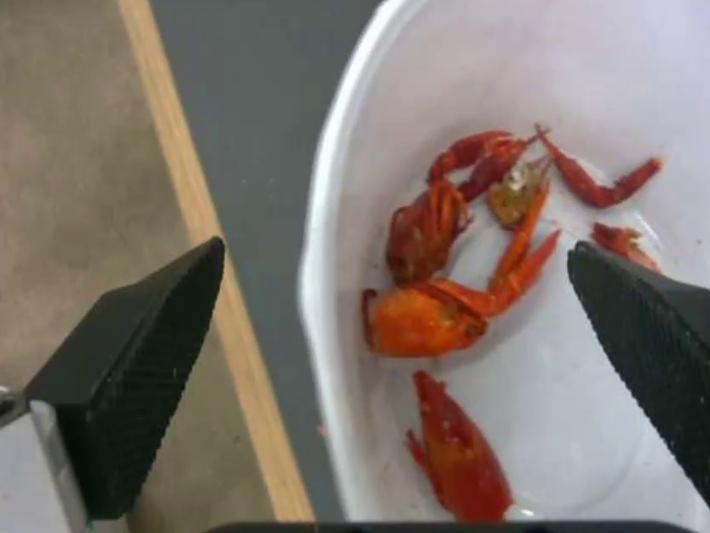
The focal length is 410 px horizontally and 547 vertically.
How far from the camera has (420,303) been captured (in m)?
0.186

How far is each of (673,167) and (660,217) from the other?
0.022 m

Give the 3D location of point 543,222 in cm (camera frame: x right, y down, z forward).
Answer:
(10.4, -1.9, 22.4)

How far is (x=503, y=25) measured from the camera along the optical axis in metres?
0.180

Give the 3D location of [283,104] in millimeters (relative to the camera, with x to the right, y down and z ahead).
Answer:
(-40, -69, 230)

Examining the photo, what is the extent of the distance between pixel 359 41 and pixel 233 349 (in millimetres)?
152

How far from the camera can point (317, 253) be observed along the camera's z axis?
0.377 feet

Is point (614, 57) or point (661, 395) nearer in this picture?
point (661, 395)

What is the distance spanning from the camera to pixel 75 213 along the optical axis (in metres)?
0.981

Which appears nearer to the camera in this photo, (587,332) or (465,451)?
(465,451)

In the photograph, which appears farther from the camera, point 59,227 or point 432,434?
point 59,227

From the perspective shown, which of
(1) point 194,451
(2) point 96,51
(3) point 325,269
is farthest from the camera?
(2) point 96,51

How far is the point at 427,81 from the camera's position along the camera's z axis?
175 millimetres

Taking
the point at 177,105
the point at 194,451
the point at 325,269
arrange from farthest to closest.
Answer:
1. the point at 194,451
2. the point at 177,105
3. the point at 325,269

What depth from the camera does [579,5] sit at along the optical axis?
0.180 meters

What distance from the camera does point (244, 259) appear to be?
0.207 metres

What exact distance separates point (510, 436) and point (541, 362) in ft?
0.109

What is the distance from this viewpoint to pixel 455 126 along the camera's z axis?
20.7 cm

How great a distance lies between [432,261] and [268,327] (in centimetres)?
8.2

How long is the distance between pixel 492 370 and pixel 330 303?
4.81 inches

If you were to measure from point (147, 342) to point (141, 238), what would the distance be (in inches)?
40.30

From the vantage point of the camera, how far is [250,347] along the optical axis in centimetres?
19.8

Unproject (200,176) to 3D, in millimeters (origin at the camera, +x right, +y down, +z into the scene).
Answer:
(-81, -36, 217)
